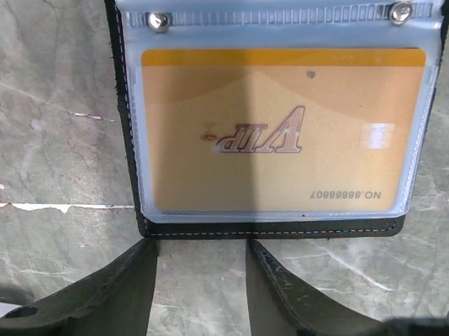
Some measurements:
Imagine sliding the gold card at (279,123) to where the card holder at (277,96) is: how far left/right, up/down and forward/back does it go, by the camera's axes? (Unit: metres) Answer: 0.001 m to the left, 0.008 m up, 0.004 m back
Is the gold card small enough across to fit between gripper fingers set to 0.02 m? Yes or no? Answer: No
